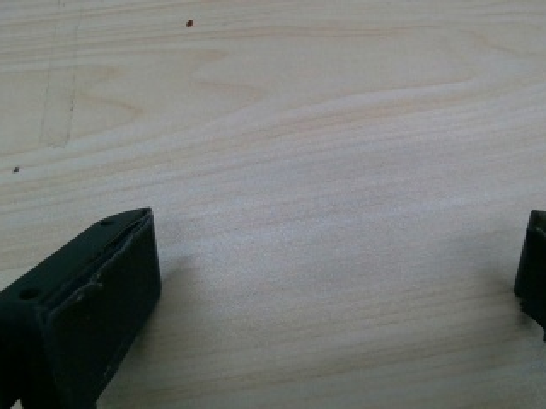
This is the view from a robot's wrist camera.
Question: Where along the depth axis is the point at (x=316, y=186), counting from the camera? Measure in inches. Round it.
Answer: roughly 6 in

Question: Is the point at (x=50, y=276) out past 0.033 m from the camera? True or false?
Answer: true

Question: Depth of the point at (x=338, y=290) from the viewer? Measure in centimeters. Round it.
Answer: roughly 13 cm

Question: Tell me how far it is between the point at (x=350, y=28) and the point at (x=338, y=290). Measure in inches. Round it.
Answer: roughly 5 in

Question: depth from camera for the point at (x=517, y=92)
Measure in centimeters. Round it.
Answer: roughly 15 cm

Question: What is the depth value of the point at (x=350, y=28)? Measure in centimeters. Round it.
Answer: roughly 18 cm

